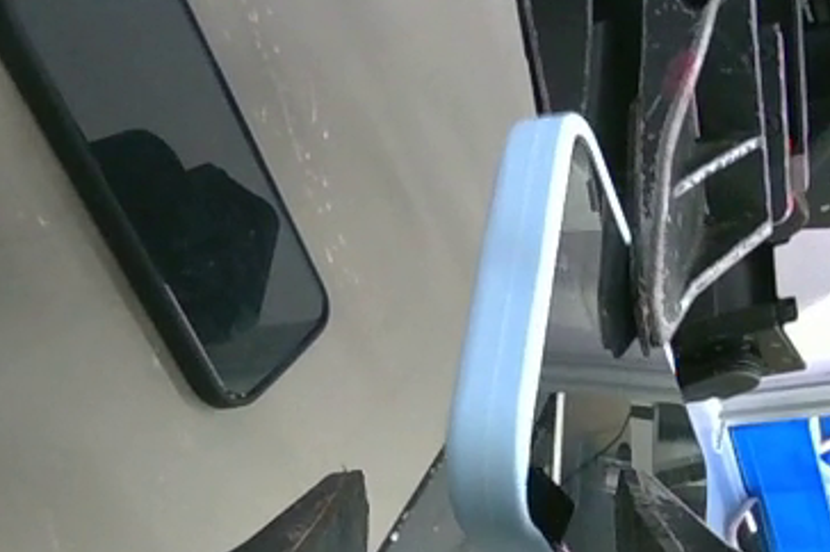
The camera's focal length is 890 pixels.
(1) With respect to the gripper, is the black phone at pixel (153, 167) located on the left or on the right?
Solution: Hmm, left.
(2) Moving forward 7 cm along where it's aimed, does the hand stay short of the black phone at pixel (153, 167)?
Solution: Yes
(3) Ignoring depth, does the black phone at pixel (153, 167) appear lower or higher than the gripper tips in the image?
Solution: In the image, the black phone at pixel (153, 167) appears higher than the gripper tips.
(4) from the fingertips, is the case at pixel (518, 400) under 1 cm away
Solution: No
